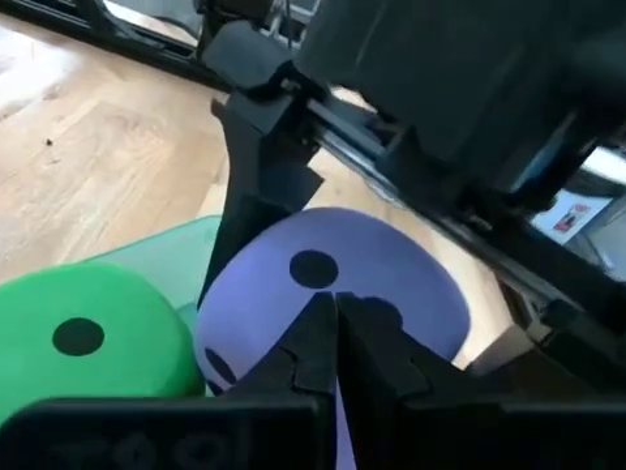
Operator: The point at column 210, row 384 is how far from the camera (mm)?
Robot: about 140 millimetres
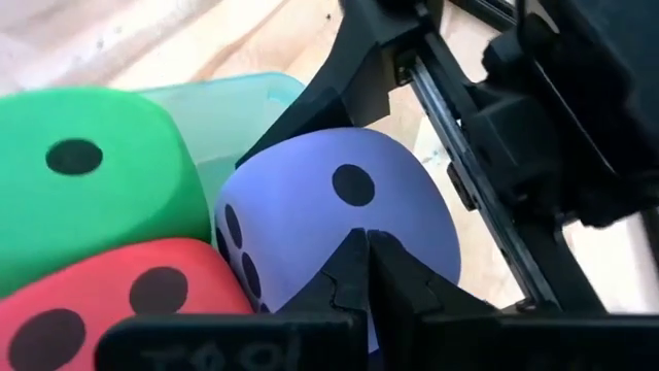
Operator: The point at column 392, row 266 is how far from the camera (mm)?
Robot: about 77 millimetres
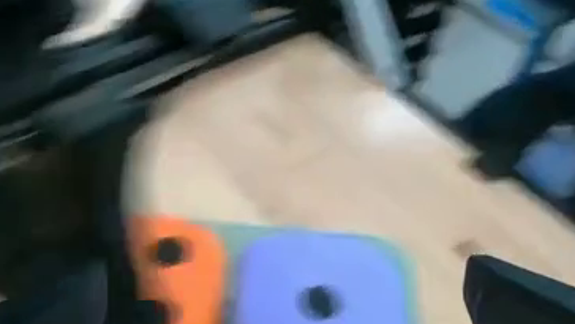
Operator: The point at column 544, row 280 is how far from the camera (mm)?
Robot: about 94 millimetres
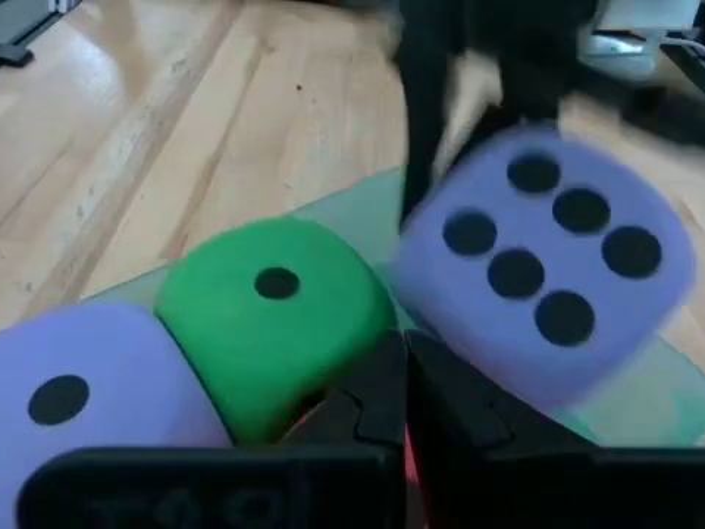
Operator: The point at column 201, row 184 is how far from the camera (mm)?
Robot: about 351 millimetres
